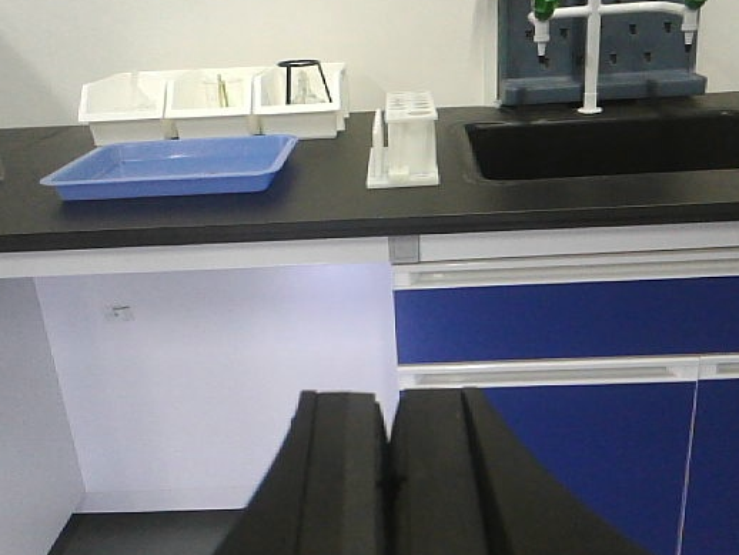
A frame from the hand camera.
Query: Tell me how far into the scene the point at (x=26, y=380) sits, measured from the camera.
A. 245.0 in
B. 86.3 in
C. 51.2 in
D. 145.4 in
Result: C
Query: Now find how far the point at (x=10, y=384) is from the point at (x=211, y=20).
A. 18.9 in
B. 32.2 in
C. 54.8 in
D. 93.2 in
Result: B
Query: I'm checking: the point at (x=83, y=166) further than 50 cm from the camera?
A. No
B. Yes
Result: B
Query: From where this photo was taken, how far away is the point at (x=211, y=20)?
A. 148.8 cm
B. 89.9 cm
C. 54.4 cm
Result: A
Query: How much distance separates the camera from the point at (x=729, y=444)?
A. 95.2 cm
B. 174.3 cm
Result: A
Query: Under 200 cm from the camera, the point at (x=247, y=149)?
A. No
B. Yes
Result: B
